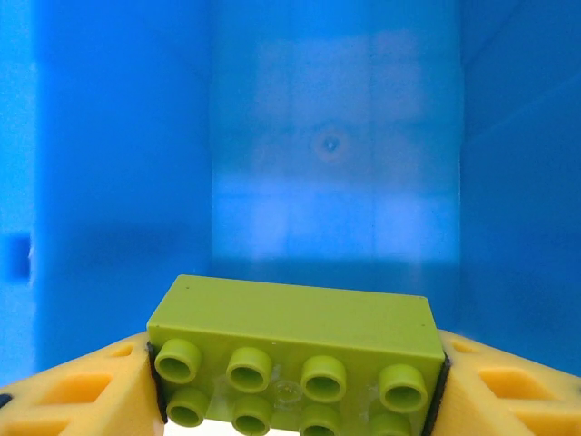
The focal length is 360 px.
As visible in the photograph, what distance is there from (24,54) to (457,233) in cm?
17.4

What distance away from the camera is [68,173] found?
0.312ft

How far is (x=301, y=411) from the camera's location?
0.081 m

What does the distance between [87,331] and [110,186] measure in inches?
1.73

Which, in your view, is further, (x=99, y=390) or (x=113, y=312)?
(x=113, y=312)

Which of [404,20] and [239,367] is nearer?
[239,367]

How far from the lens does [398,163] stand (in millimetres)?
175

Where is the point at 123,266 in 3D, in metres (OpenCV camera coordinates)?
(-0.054, 0.016, 0.118)

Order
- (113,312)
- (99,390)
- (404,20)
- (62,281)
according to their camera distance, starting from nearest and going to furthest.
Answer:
(99,390) → (62,281) → (113,312) → (404,20)

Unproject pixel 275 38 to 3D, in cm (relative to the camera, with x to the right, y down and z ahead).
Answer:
(-0.6, -9.4, 18.5)

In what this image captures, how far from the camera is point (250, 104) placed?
0.186 m

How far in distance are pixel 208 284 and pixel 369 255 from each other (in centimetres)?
10.7

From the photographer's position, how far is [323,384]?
76mm

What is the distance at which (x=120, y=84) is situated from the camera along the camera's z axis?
0.117 m

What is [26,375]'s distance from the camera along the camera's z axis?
0.084 metres

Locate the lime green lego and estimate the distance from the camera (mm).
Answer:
(290, 318), 79 mm

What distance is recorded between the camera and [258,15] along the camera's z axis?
0.611 ft

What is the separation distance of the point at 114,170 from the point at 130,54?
0.137ft

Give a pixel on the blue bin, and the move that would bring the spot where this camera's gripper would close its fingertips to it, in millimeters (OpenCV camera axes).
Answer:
(109, 136), offset (-57, -61, 19)
